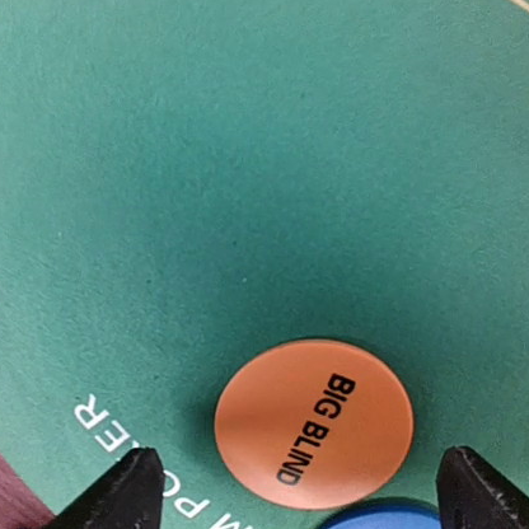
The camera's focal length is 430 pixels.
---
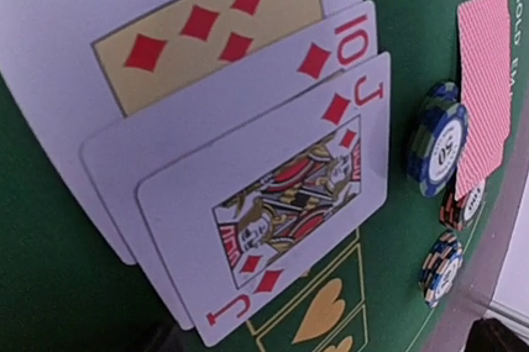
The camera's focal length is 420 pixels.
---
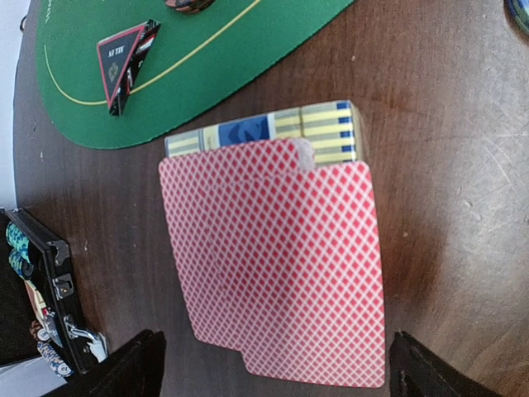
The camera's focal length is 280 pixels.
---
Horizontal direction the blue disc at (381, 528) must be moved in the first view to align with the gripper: left.
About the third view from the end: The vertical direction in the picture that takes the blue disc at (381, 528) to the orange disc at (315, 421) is up.
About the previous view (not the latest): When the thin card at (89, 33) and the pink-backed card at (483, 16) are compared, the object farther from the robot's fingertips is the pink-backed card.
